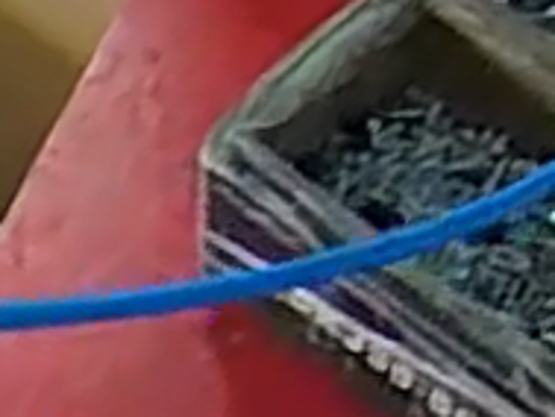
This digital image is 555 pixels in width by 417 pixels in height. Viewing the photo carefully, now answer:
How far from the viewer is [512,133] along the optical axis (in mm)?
689

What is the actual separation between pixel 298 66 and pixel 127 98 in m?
0.095

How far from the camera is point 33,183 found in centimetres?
70.6

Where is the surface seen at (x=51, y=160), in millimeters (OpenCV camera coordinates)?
(-87, -19, 711)

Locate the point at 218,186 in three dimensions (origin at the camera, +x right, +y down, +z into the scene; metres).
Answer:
(-0.020, -0.007, 0.626)

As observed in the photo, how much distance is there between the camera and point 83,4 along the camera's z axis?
905mm

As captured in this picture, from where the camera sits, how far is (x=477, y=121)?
0.699 m

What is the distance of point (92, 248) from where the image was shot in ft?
2.247

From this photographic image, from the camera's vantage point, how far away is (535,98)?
2.257 feet

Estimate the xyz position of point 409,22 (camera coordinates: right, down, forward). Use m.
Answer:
(0.050, -0.070, 0.696)

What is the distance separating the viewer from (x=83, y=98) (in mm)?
727

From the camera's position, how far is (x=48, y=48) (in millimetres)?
942

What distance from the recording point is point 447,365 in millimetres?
590
